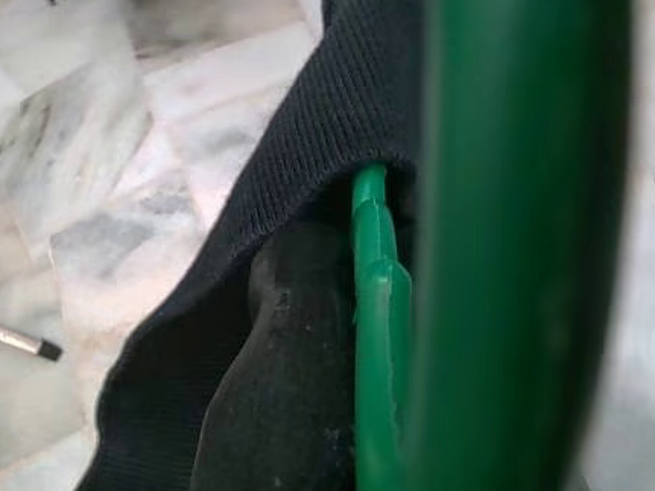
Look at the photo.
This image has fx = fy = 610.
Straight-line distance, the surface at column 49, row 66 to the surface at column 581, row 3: 1.216 meters.
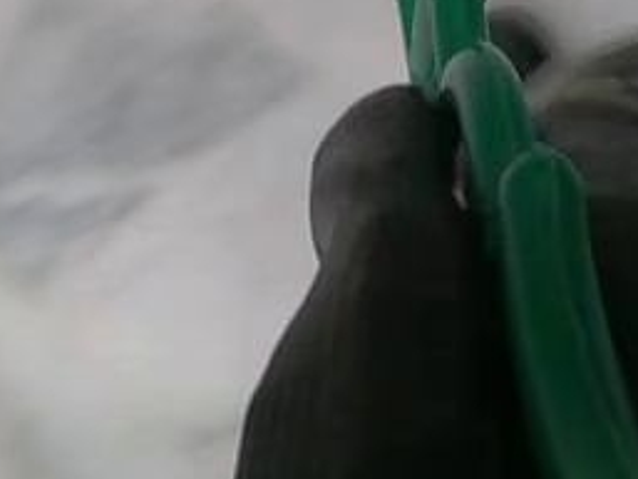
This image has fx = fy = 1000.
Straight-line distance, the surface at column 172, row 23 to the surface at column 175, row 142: 0.073 meters.
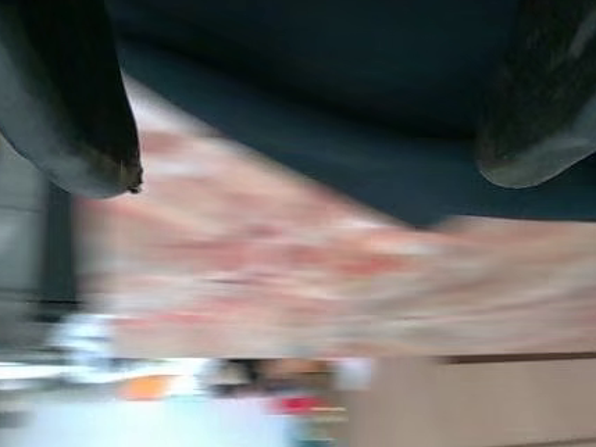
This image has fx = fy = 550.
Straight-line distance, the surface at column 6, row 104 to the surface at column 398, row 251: 0.400 meters.
